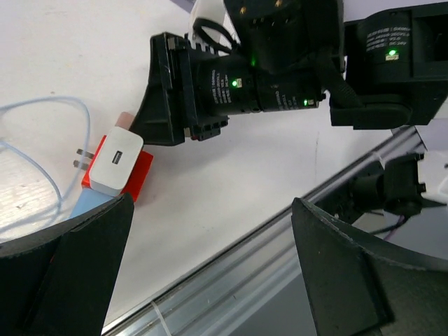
If the image were rotated 180 degrees, which side of the metal rail at <245, 265> would the red block at <136, 183> be on, right or left?
right

Using clock directions with 12 straight ahead, is the red block at <136, 183> nearer 9 o'clock or 3 o'clock for someone behind the camera facing the same way?
9 o'clock

With only the camera's flash as light, would the white plug at <115, 162> receive less flash light than the metal rail at <245, 265>?
no

After a 90-degree clockwise rotation of the image, is the white plug at <115, 162> positioned below or above the metal rail at <245, 265>?
above

Suppose a lens blur is added that grows stronger with distance from the camera. Which of the metal rail at <245, 265> or the white plug at <115, 162> would be less blurred?
the white plug

Say someone nudges the white plug at <115, 162> straight toward the middle of the picture. Would it slide left or right?
right

